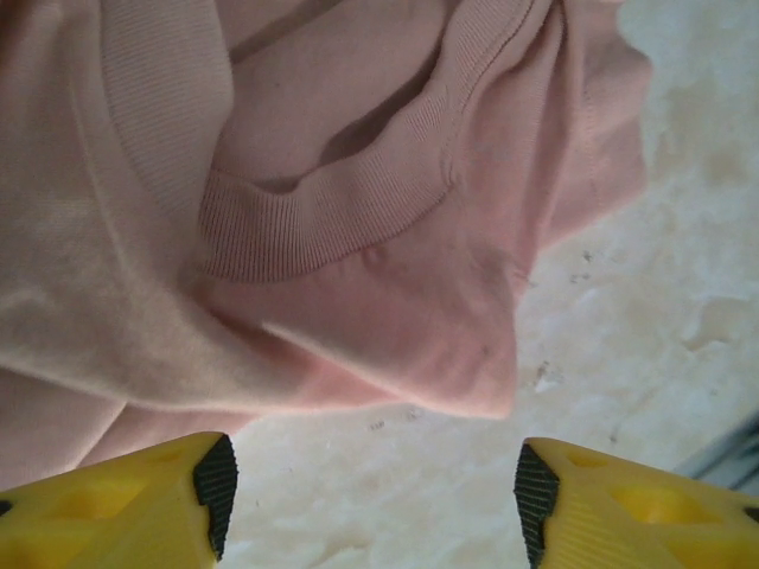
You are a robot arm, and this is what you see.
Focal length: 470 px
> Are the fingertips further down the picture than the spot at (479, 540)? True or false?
false
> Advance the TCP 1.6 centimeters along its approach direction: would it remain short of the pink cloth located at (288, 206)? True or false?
true
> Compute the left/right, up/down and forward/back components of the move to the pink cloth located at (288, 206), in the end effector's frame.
left 0.8 inches, up 1.6 inches, forward 1.5 inches
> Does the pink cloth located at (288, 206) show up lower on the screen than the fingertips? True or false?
false
